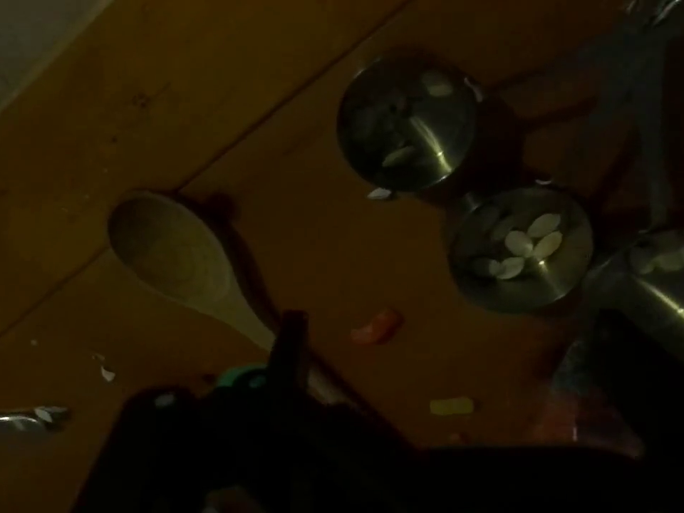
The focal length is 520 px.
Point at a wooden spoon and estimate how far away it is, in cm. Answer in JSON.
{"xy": [167, 246], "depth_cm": 28.7}
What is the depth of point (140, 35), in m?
0.240
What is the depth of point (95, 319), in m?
0.317
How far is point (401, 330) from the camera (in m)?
0.323
